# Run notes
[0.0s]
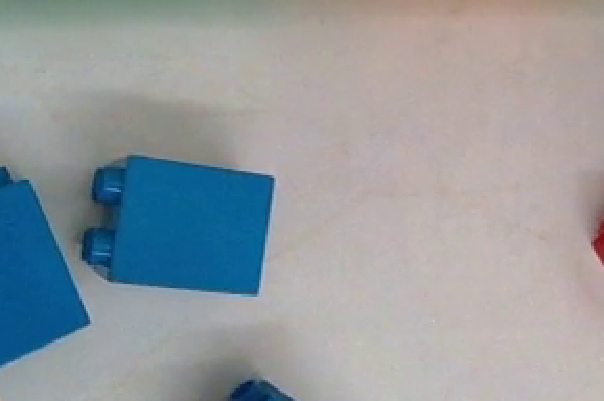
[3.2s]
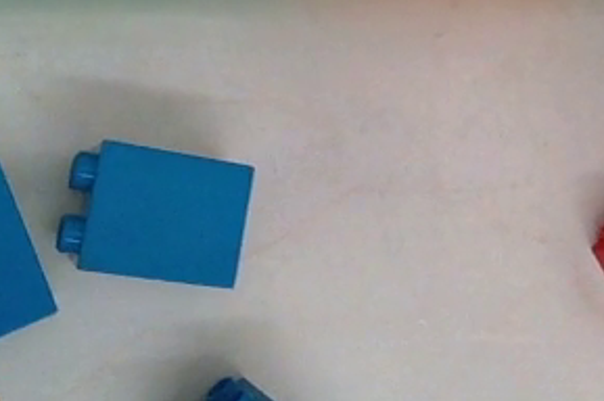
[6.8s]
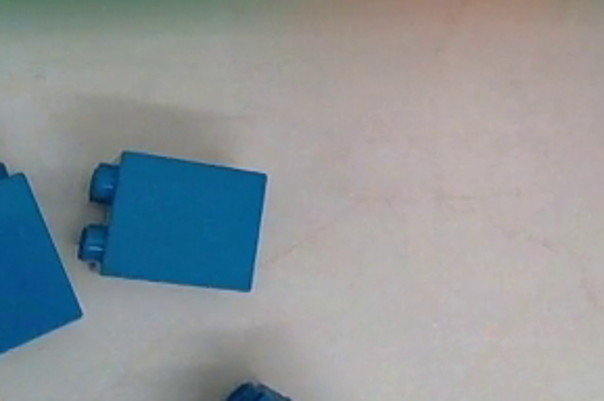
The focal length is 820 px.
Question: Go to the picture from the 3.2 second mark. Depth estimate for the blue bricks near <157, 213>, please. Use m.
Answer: About 0.202 m from the camera.

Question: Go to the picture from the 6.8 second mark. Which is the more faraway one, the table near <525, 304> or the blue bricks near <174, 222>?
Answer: The table is deeper.

